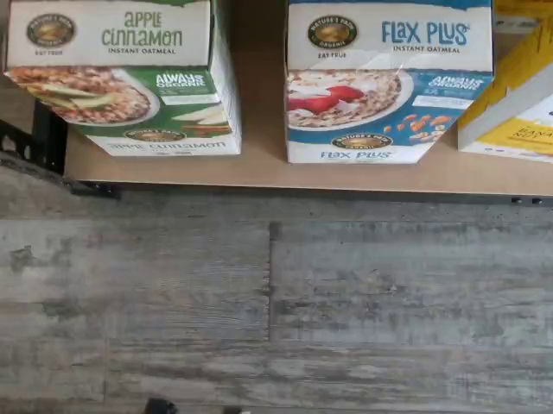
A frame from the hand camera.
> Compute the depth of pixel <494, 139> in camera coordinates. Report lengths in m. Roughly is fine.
0.45m.
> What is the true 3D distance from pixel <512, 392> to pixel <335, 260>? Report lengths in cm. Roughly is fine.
23cm.
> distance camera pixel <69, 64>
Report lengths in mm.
312mm.
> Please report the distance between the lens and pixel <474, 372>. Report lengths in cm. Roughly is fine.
56cm.
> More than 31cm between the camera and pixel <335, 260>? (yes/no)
Yes.
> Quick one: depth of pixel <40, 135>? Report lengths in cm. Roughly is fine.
47cm.
